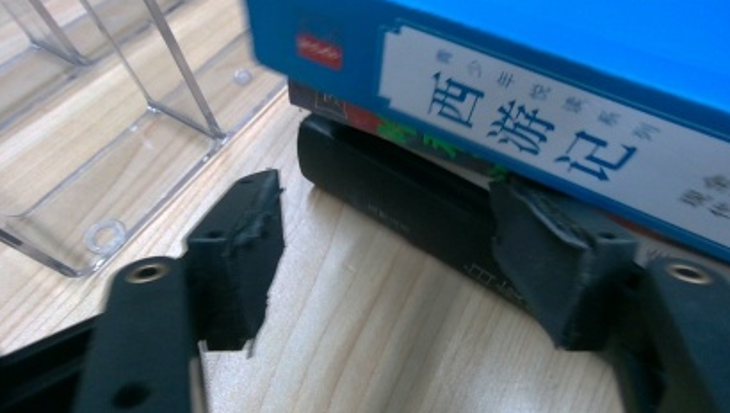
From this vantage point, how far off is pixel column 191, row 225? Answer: Approx. 16.0cm.
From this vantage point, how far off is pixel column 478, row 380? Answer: Approx. 12.9cm.
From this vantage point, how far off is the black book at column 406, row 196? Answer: Approx. 13.1cm.
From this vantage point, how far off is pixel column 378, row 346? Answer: Approx. 13.5cm.
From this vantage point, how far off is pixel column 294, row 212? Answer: Approx. 16.4cm.
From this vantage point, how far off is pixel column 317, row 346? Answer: Approx. 13.5cm.
